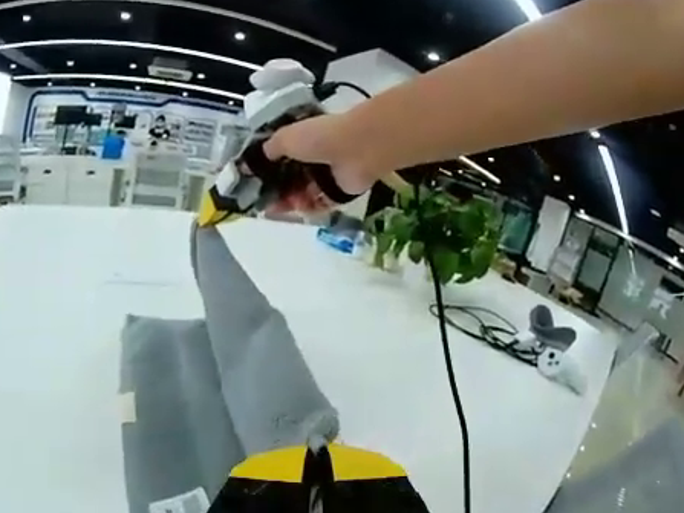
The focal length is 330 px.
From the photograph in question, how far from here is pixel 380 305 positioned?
686mm

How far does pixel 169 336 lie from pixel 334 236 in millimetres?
784

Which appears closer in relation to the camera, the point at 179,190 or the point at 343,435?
the point at 343,435

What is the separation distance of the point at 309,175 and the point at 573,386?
2.190ft

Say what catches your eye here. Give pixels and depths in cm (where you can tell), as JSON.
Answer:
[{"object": "grey towel", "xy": [253, 362]}, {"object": "potted plant", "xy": [441, 231], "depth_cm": 78.6}]

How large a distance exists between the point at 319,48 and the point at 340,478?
490.8 cm

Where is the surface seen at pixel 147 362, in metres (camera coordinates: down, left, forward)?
(0.110, 0.215, 0.298)

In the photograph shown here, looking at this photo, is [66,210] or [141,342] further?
[66,210]

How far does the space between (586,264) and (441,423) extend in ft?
22.298

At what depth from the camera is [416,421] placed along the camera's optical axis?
13.24 inches

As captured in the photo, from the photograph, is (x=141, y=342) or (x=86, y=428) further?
(x=141, y=342)

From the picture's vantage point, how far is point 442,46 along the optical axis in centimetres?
296.0

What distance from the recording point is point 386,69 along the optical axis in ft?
10.520

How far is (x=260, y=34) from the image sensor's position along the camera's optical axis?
3.753 metres

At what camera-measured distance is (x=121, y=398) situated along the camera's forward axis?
9.13 inches

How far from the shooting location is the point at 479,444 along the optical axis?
1.034ft

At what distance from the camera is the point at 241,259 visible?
0.716 m

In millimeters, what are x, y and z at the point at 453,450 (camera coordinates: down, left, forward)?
(210, -127, 297)
